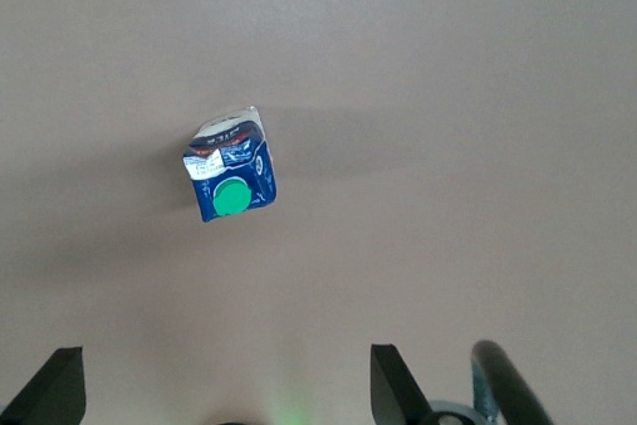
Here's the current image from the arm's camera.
Q1. down or up in the image to keep the gripper away from the dark blue milk carton at pixel 226,159?
A1. down

Q2. Which way — right or left — should the gripper move to back off from the dark blue milk carton at pixel 226,159?
A2. right

Q3. Relative to the line the gripper points along, is the green cap at pixel 233,194 more than 3cm off? (Y/N)
A3. N

